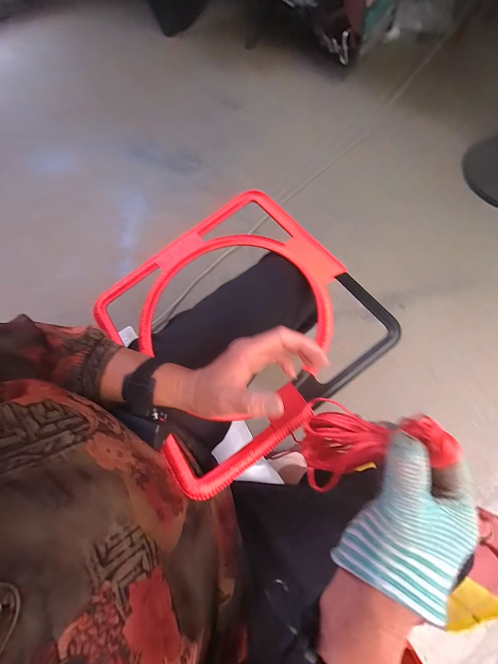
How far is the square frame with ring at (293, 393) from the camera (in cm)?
38.5
